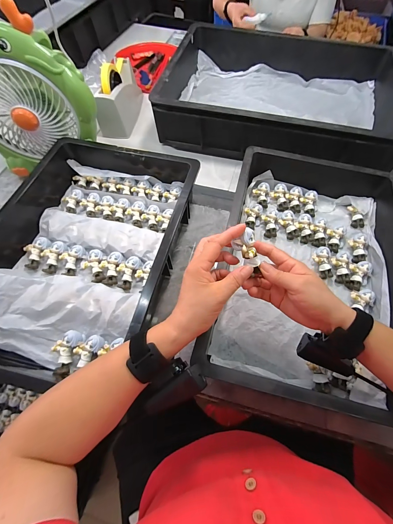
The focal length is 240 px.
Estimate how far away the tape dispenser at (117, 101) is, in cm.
64.0
